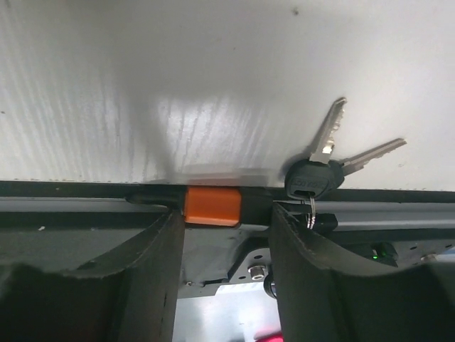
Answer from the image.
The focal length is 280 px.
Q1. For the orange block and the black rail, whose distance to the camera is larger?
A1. Measured from the camera, the farther of the orange block and the black rail is the black rail.

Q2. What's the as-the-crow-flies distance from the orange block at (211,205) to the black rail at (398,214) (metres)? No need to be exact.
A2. Taking depth into account, the orange block and the black rail are 0.16m apart.

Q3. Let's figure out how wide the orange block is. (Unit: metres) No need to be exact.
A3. The span of the orange block from edge to edge is 0.02m.

